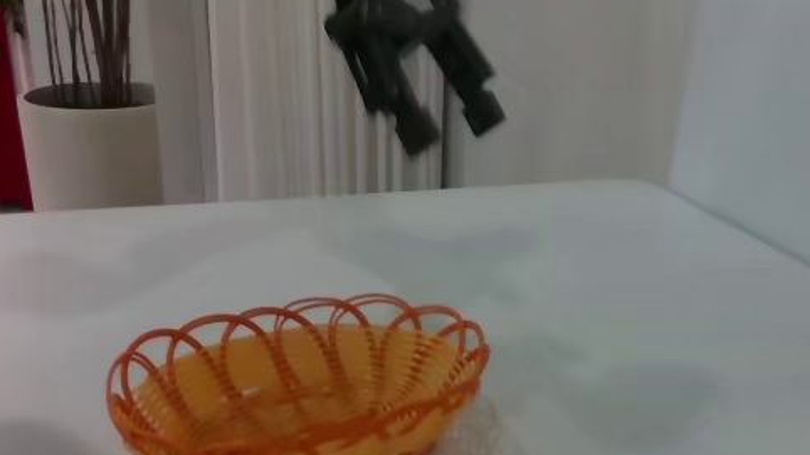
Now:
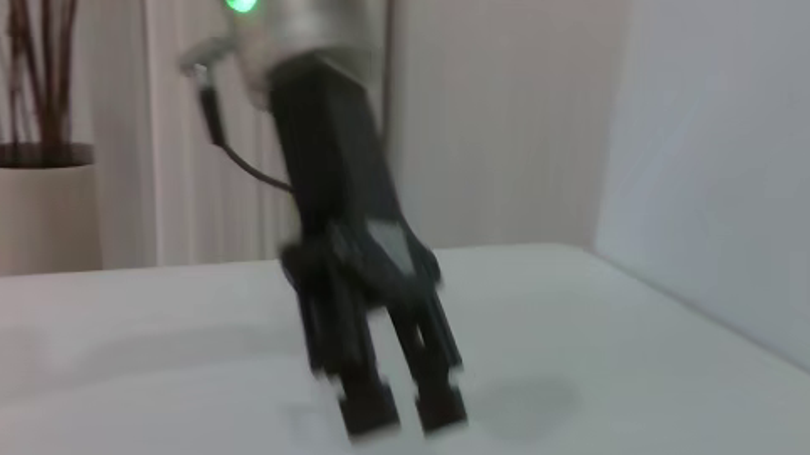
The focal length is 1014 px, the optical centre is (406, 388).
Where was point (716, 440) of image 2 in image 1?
[792, 372]
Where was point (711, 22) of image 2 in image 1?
out of view
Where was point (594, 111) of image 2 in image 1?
[667, 39]
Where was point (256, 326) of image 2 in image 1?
[321, 257]
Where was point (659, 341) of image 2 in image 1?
[732, 274]
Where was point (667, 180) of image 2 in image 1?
[744, 109]
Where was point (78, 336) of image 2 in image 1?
[147, 265]
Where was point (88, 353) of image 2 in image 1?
[157, 281]
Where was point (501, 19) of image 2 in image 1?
out of view
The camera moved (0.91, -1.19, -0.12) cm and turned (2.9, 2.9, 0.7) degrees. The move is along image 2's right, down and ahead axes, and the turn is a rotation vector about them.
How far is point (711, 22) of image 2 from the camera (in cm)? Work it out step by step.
In image 1: out of view, so can't triangulate
Depth ≈ 76.8 cm
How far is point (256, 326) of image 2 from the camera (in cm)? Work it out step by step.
In image 1: (321, 257)
Lens distortion: small
With the camera's turn undone = (321, 257) rotated by (-2.9, -2.9, -0.7) degrees = (268, 310)
Shift in y = 310 − 326 = -16 px
Pixels from centre = 310 − 388 = -78 px
Depth = (focal length × move down − pixels from centre × move ahead) / shift = (1014 × (-1.19) − (-78) × (-0.12)) / (-16) = (-1206.66 − 9.36) / (-16) = -1216.02 / (-16) = 76.0 cm
